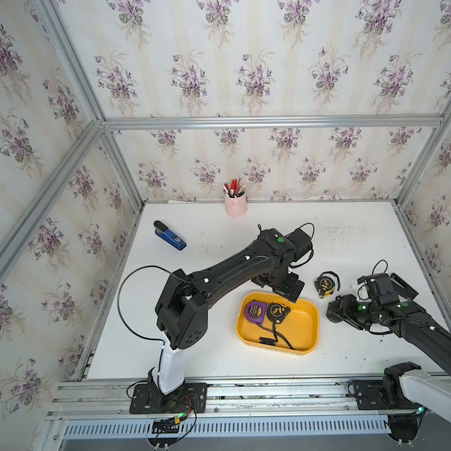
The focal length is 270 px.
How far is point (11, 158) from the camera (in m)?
0.639
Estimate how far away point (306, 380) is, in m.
0.782
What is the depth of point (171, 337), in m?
0.498
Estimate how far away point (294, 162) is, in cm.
112.6
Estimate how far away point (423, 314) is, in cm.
59.7
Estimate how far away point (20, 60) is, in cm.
65.8
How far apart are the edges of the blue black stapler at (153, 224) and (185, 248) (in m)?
0.160
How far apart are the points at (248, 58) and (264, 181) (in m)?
0.481
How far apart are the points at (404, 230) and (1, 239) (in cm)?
130.3
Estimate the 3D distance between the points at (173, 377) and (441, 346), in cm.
55.0
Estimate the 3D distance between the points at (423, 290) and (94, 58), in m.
1.298
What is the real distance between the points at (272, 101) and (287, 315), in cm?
71.8
